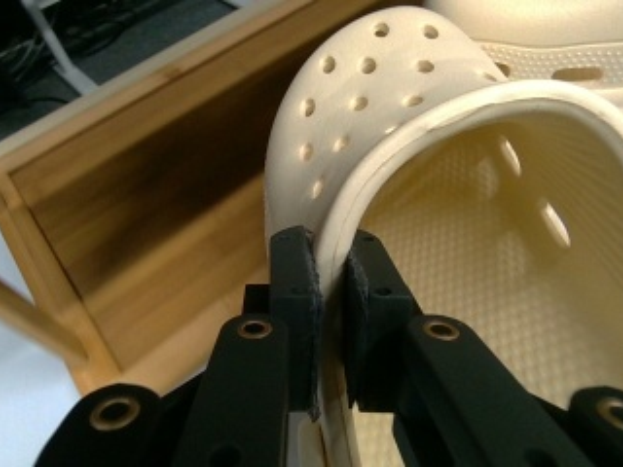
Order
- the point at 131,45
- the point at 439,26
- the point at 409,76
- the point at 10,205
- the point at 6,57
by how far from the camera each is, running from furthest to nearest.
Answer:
the point at 131,45, the point at 6,57, the point at 10,205, the point at 439,26, the point at 409,76

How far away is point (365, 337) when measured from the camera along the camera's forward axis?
0.252 feet

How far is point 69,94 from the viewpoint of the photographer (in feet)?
5.861

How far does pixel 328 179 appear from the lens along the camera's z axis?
127 mm

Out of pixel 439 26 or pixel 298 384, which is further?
pixel 439 26

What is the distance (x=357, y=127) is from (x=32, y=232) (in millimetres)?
220

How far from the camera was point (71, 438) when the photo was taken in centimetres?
5.0

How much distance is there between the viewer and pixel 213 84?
1.052ft

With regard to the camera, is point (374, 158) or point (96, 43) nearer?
point (374, 158)

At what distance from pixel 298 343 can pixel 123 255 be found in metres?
0.191

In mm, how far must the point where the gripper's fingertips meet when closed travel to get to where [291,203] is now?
32

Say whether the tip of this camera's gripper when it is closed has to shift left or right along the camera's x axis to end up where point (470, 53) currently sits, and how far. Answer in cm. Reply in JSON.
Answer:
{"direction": "right", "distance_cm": 5.2}

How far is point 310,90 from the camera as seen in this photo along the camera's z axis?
0.159 m

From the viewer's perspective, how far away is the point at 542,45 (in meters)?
0.260

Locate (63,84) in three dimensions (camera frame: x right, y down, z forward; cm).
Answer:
(-113.1, -67.9, 183.3)

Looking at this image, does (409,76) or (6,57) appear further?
(6,57)

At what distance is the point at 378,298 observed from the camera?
7.5 cm

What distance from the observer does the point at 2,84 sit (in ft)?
4.669

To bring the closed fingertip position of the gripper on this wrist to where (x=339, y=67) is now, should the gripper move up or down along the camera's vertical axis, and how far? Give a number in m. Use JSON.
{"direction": "up", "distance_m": 0.069}

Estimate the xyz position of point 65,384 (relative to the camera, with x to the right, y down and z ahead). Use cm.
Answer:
(-12.2, 7.5, 20.0)

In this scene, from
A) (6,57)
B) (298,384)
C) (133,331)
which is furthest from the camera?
(6,57)

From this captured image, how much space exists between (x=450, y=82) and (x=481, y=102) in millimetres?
38

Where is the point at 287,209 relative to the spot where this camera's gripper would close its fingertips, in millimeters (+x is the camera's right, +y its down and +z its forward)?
(-11, -14, 26)

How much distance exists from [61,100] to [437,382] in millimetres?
2127

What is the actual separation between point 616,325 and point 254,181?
0.192 metres

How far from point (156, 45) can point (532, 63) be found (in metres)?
2.089

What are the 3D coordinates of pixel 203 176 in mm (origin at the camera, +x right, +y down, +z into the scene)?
(-69, -37, 266)
